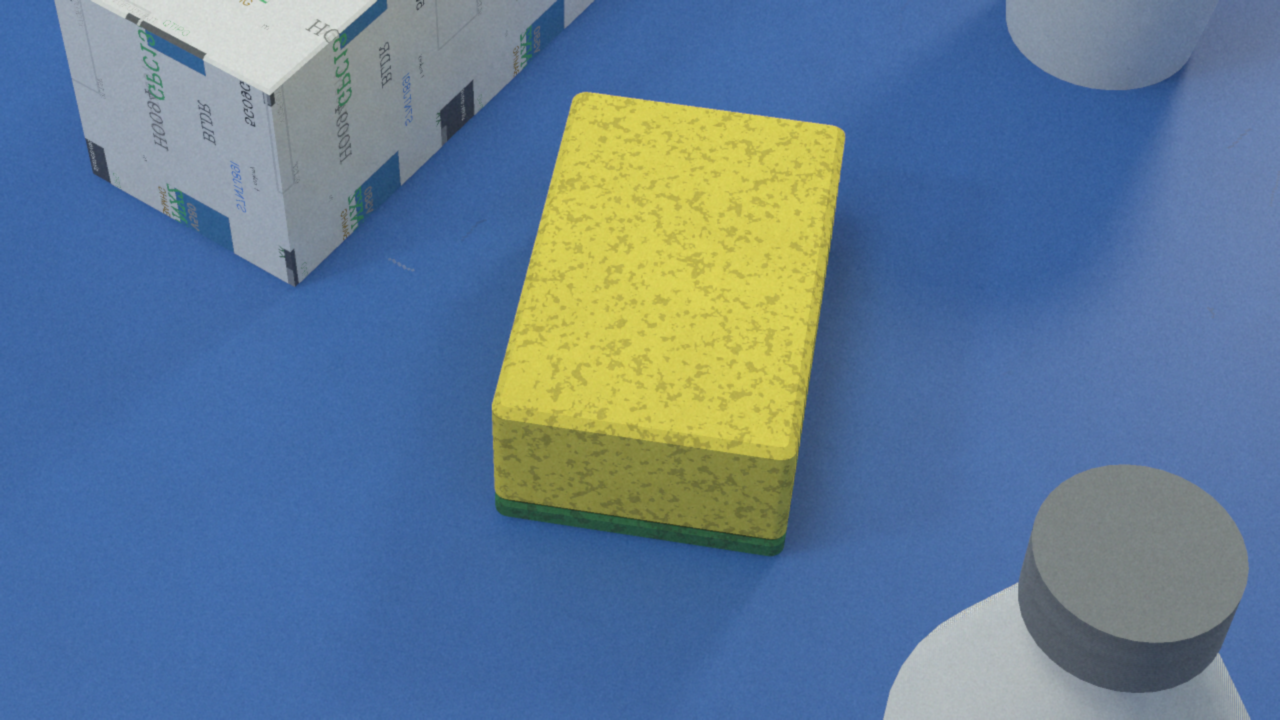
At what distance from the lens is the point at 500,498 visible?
1.776ft

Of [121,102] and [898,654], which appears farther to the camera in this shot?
[121,102]

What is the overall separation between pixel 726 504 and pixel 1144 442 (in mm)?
110

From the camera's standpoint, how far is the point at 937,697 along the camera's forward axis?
354 mm

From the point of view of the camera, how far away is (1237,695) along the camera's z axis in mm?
358

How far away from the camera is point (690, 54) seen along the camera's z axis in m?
0.65

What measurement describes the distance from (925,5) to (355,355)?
20.1cm

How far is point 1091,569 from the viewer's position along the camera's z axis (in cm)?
32.1

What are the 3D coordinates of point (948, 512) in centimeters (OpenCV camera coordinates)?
(7.3, 3.6, 54.9)

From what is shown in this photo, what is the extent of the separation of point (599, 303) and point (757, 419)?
0.05m

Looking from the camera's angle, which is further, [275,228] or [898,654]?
[275,228]

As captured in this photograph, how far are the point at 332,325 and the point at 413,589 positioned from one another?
8.2cm

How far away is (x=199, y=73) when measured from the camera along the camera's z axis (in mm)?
547

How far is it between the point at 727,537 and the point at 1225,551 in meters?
0.22

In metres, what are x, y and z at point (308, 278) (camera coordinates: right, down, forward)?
(-0.084, -0.021, 0.590)

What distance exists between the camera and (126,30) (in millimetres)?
553

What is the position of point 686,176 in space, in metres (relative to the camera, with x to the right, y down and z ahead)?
(0.011, -0.044, 0.561)

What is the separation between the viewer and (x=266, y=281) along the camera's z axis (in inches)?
23.20

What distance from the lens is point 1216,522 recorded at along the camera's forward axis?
0.33 m

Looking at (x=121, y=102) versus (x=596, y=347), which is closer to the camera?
(x=596, y=347)

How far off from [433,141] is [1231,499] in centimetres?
22.4
